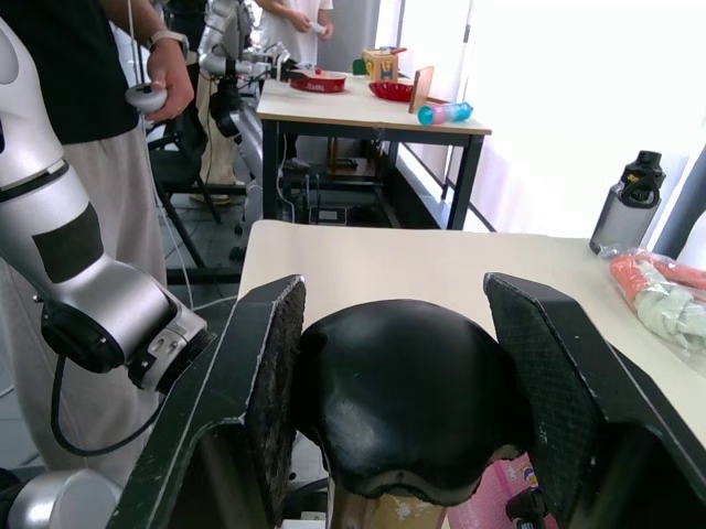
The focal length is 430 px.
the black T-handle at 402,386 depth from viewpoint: 71 millimetres
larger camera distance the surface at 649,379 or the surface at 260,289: The surface at 260,289
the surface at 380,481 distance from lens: 65 millimetres
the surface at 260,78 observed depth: 1716 millimetres
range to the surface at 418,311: 87 millimetres
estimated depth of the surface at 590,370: 61 millimetres
